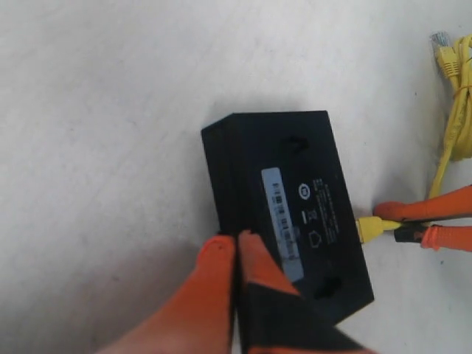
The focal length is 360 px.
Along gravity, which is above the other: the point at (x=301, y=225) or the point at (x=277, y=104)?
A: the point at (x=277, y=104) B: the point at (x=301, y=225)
B
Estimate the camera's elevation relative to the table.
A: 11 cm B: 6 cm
A
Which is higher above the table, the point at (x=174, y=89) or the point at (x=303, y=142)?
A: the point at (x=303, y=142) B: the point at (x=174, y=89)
A
